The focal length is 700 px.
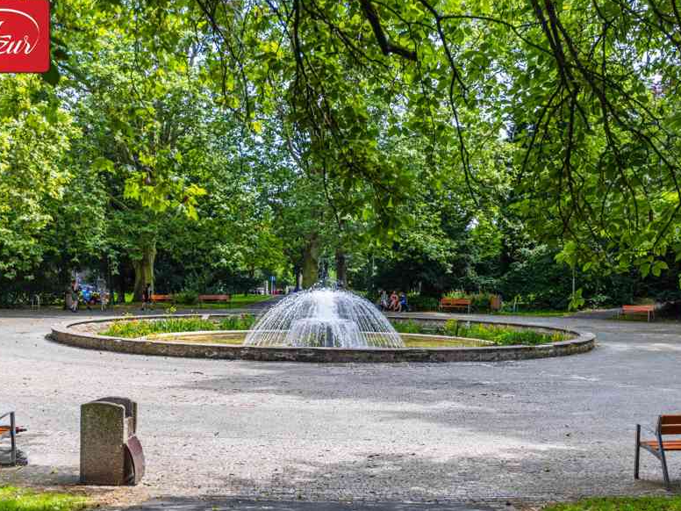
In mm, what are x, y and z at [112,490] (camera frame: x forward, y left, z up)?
(6412, 2119, -2183)

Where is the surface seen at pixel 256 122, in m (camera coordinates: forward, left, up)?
(8.35, 1.01, 1.60)

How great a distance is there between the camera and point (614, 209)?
7791 millimetres

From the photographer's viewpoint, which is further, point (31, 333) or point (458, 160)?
point (31, 333)

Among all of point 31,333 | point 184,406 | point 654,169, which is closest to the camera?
point 654,169

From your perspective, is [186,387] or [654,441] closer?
[654,441]

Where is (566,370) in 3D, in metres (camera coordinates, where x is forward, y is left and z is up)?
(15.06, -4.86, -2.49)

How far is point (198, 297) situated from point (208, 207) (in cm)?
562

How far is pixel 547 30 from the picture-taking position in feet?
17.9

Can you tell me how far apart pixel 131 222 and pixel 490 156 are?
1865 cm

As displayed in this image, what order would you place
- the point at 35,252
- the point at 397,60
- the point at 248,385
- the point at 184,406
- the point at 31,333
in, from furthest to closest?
the point at 35,252
the point at 31,333
the point at 248,385
the point at 184,406
the point at 397,60

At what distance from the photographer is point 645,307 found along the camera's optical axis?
34309mm

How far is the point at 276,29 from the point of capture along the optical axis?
978 centimetres

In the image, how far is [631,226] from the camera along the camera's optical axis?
7.29 m

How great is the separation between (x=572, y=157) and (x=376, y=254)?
30.9 meters

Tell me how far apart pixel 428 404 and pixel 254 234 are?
84.8 ft

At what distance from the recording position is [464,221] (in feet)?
135

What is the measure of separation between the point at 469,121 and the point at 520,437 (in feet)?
14.5

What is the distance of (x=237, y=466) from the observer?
290 inches

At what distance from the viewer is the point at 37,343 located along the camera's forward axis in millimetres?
18851

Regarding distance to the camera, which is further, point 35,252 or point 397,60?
point 35,252

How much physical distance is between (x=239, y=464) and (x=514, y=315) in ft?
101

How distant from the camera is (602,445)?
861cm
